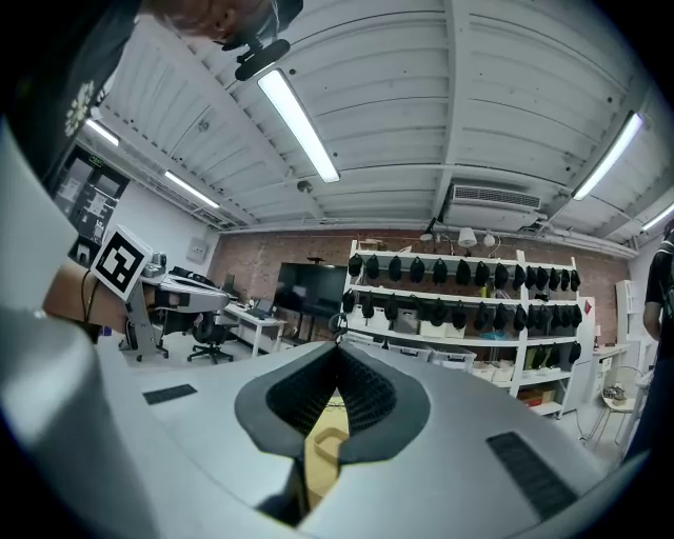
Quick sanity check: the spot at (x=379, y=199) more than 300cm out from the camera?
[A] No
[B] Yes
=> A
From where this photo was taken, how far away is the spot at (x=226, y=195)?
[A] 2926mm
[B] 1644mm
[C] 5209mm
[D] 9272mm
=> A
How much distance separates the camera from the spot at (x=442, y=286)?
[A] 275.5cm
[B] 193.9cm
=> B
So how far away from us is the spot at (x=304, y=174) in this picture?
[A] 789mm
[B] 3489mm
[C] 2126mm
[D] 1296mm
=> C
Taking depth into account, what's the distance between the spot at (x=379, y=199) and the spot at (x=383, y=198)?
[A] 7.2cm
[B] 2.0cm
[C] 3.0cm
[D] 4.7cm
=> A
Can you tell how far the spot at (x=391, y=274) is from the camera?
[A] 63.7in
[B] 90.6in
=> A
